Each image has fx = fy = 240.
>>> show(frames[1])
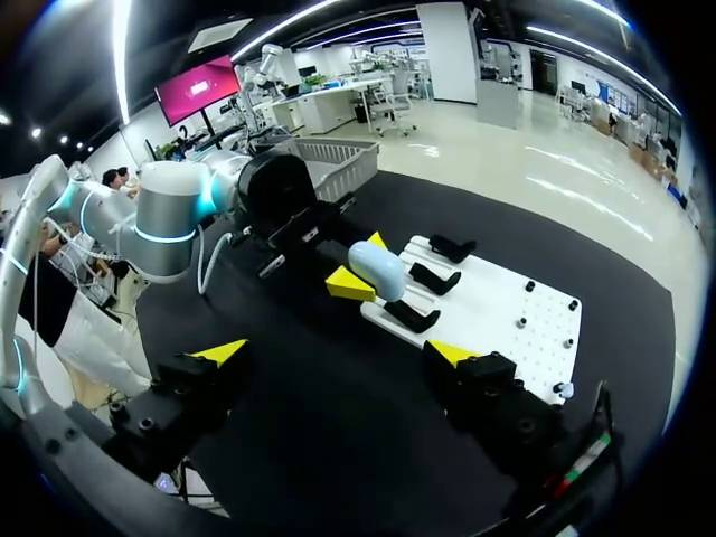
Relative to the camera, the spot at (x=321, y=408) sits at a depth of twenty-three centimetres.
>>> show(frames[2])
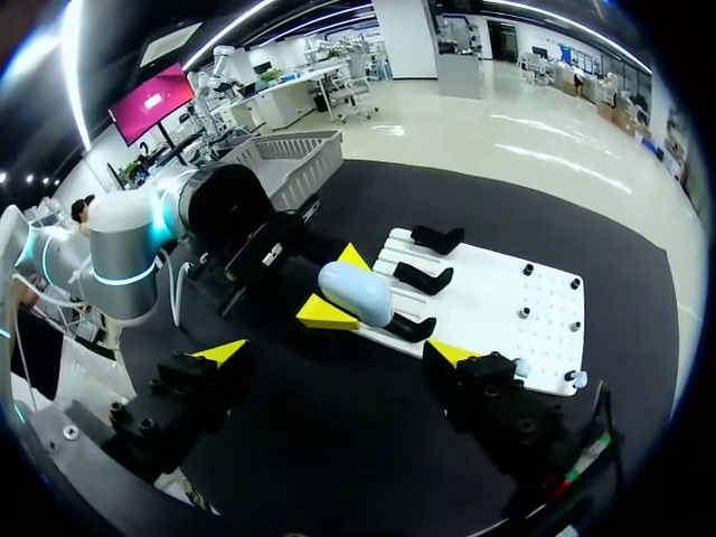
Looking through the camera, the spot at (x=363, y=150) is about two hundred thirteen centimetres away.
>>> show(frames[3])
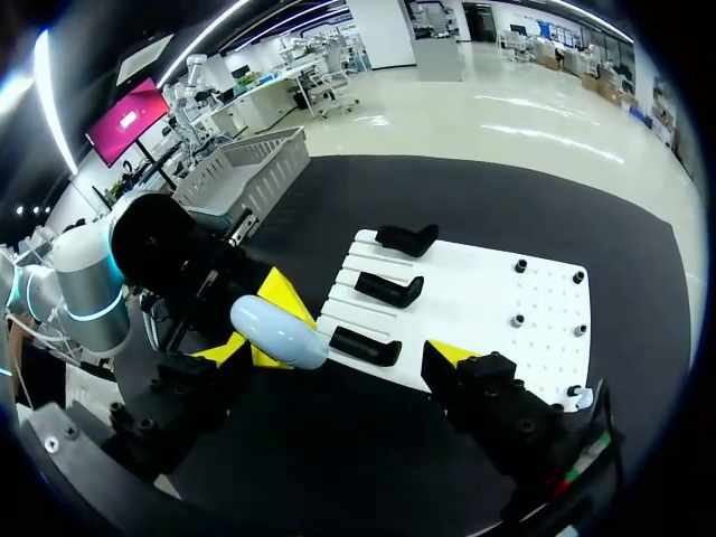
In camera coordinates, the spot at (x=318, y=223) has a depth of thirty-four centimetres.
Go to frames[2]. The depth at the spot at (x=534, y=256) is twenty-five centimetres.
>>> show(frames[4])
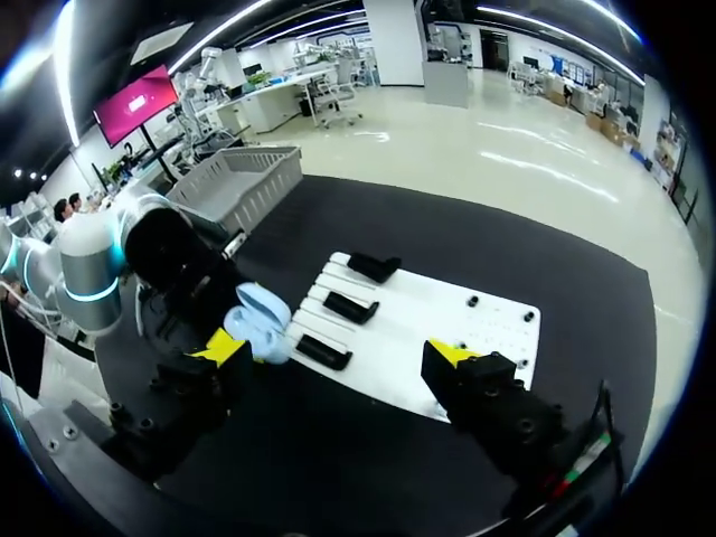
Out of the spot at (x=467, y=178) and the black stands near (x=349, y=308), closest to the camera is the black stands near (x=349, y=308).
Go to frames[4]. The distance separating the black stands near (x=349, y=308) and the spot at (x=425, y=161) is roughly two hundred one centimetres.
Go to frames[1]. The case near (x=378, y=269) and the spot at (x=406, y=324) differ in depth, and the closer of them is the case near (x=378, y=269).
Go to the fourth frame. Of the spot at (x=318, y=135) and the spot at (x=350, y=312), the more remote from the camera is the spot at (x=318, y=135).
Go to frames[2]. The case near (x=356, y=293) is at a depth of fourteen centimetres.
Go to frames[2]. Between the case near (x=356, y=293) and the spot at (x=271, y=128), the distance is four hundred twenty-five centimetres.
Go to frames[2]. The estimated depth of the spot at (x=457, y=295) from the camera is twenty-five centimetres.
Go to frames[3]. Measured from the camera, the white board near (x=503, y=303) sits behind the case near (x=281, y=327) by nine centimetres.
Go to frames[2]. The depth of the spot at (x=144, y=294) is twenty-two centimetres.
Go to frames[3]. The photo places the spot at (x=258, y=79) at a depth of three hundred nineteen centimetres.
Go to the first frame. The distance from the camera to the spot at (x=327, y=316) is thirty-one centimetres.
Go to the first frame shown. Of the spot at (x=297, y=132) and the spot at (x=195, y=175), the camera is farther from the spot at (x=297, y=132).
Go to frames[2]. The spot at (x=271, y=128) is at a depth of three hundred forty-seven centimetres.
